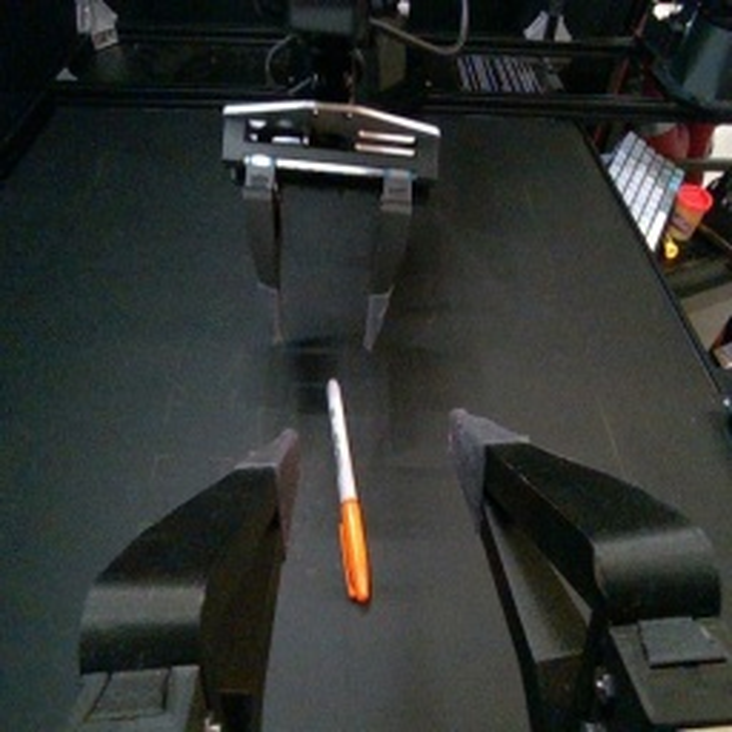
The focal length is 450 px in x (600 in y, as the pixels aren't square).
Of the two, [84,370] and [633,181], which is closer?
[84,370]

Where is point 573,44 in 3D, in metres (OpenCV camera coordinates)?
(0.351, -0.414, 0.748)

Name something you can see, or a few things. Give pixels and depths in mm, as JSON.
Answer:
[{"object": "pen", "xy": [341, 493], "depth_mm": 322}]

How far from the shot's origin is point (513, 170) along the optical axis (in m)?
0.555

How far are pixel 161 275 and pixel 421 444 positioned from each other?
27.9 centimetres

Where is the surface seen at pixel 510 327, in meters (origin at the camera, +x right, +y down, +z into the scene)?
(0.136, -0.031, 0.419)

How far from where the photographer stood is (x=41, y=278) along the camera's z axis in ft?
1.404

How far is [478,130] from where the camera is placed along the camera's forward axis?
600 mm

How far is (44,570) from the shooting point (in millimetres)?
291

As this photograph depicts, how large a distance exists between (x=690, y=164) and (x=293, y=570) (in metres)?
0.963

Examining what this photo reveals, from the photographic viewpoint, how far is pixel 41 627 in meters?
0.274

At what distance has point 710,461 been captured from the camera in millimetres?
355

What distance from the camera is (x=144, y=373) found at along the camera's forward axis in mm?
373

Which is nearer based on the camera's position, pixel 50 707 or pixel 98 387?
pixel 50 707

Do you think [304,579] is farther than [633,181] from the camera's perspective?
No

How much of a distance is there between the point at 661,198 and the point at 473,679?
2.553 feet

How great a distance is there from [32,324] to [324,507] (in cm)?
29.8

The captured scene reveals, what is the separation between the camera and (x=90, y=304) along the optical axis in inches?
16.22
